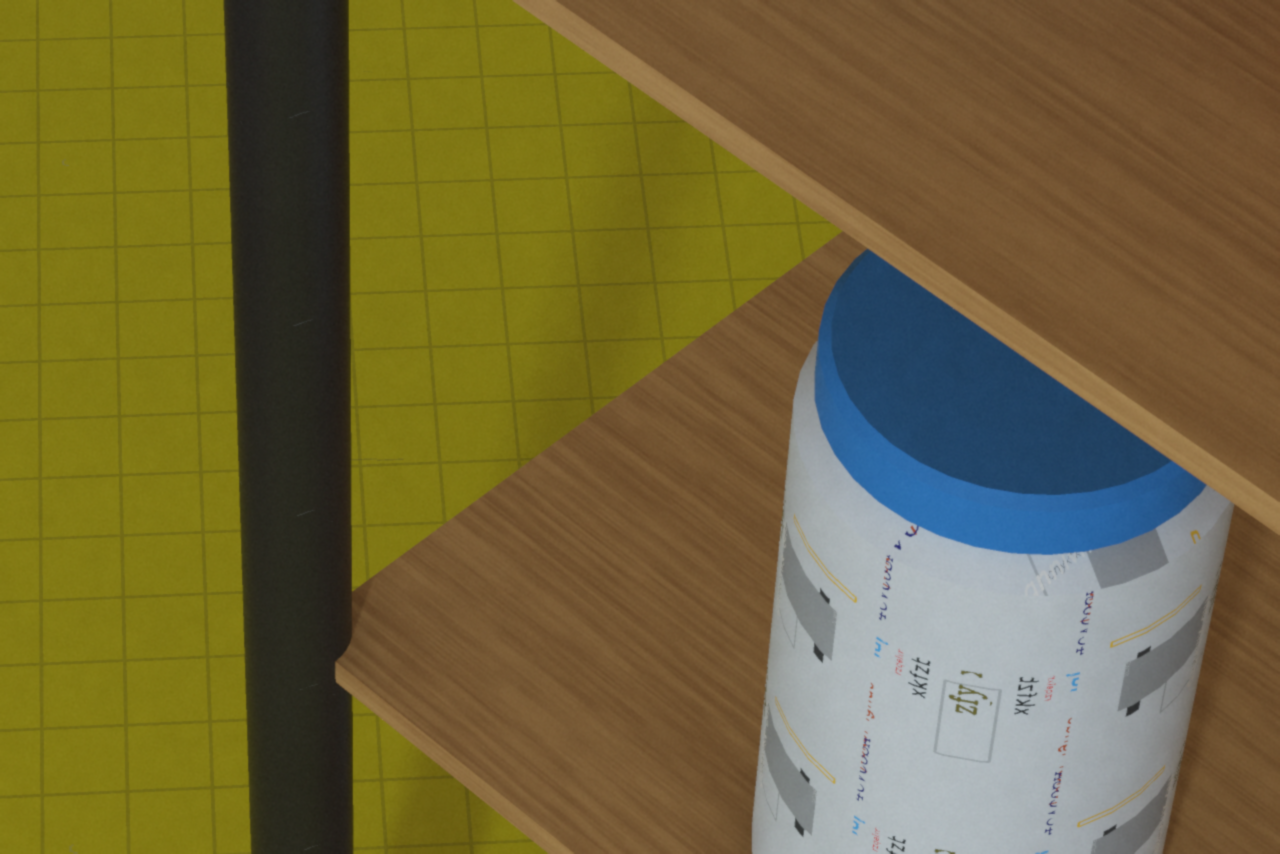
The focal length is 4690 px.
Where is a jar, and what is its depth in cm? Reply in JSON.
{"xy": [973, 600], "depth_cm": 79.6}
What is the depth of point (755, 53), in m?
0.752
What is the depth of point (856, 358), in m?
0.801
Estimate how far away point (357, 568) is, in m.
1.249
